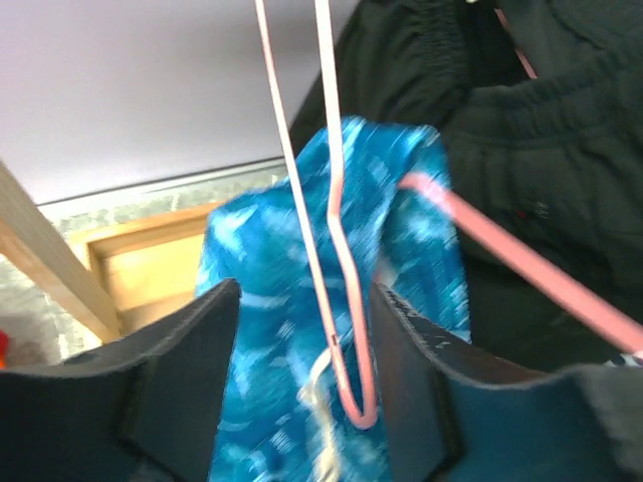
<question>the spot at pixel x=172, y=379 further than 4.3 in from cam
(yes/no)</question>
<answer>No.</answer>
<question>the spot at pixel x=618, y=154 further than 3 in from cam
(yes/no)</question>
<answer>Yes.</answer>
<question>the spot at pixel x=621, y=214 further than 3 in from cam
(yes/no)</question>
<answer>Yes.</answer>
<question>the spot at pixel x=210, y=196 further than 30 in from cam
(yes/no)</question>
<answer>No.</answer>
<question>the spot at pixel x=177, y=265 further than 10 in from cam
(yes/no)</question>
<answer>Yes.</answer>
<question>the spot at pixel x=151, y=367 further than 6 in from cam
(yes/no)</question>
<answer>No.</answer>
